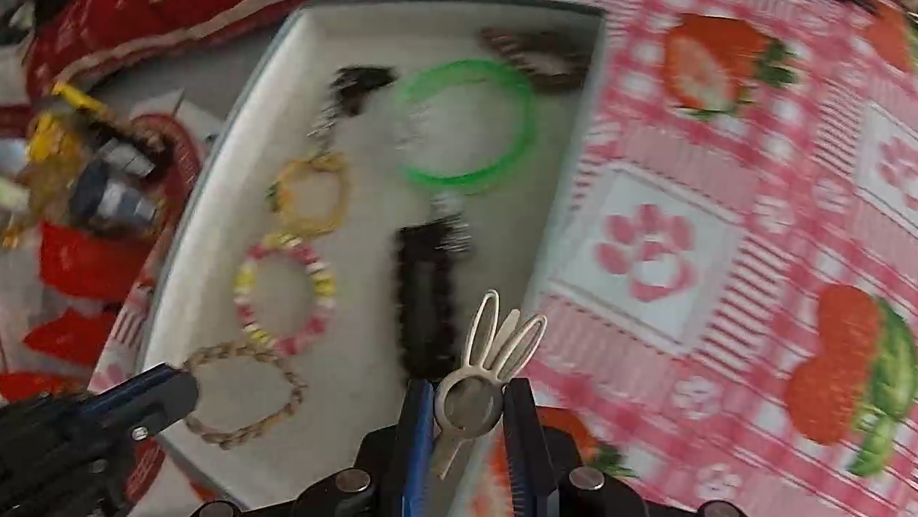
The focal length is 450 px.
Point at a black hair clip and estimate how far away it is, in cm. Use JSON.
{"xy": [426, 302], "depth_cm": 20.6}
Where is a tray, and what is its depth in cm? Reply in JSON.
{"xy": [352, 375], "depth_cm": 21.4}
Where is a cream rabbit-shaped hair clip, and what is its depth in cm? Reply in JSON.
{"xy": [507, 348], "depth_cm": 12.6}
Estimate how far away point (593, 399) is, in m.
0.186
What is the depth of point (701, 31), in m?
0.208
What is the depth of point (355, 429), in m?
0.208
